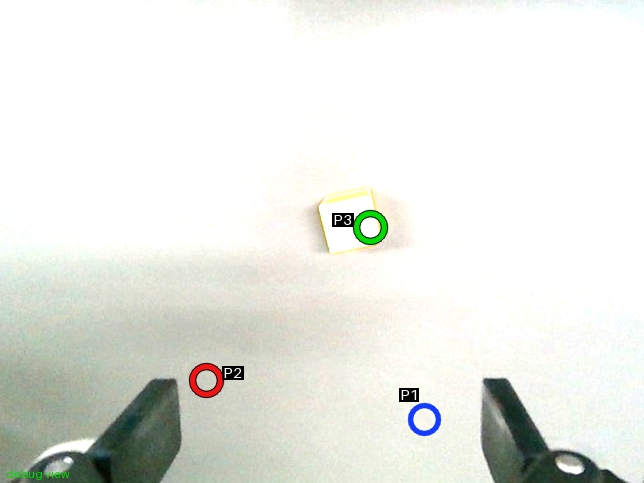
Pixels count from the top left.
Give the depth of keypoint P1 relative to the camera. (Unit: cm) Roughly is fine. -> roughly 61 cm
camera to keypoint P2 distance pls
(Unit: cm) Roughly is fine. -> roughly 63 cm
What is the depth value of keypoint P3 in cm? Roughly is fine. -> roughly 51 cm
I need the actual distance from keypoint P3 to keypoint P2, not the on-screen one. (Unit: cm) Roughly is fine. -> roughly 28 cm
